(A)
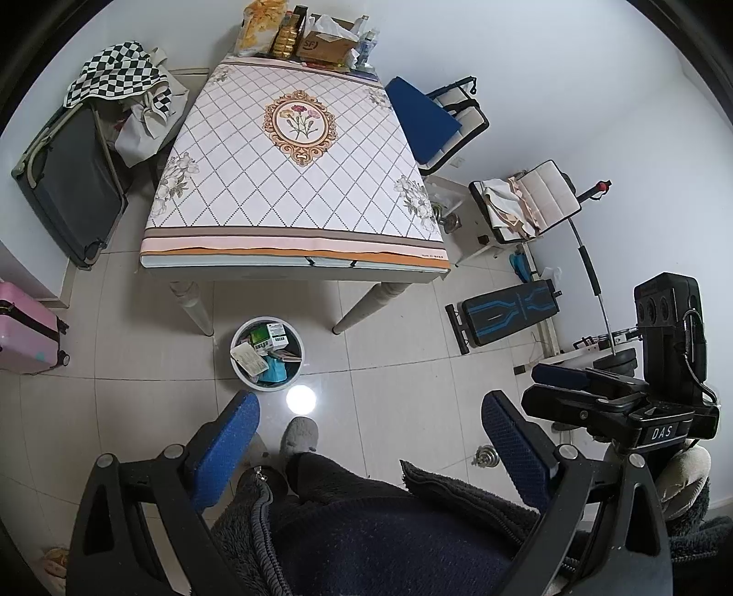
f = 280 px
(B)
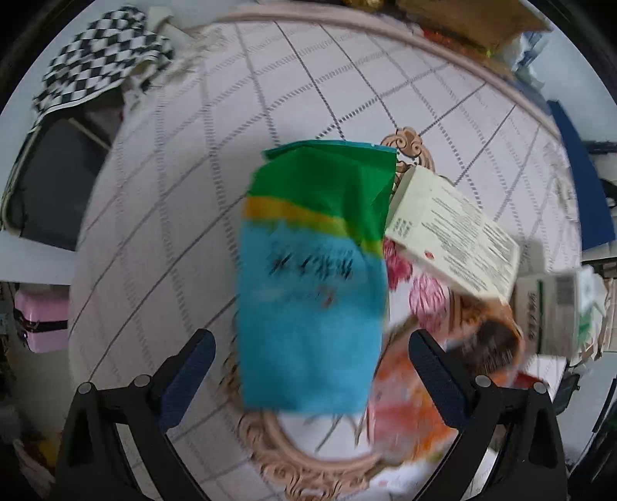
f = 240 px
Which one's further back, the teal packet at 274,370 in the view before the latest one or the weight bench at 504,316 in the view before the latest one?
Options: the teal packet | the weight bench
the weight bench
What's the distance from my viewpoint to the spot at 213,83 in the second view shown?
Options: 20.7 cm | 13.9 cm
20.7 cm
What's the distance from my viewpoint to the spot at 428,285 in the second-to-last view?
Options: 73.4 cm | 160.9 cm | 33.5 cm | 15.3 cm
160.9 cm
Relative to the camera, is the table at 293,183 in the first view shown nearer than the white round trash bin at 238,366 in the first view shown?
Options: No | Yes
Yes
